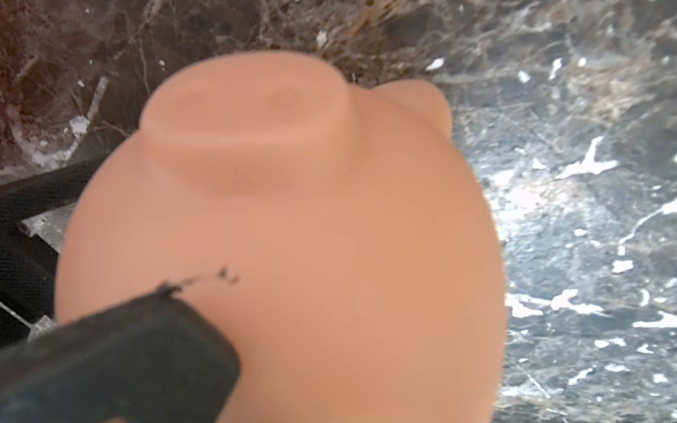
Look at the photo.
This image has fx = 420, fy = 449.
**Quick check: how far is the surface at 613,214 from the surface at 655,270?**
Around 24 mm.

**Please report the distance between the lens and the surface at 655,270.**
158 mm or so.

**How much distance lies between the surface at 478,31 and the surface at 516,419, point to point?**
Just about 147 mm.

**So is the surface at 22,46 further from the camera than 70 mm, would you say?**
Yes

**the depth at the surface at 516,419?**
Depth: 192 mm.

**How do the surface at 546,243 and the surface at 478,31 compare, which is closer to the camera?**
Looks like the surface at 478,31.

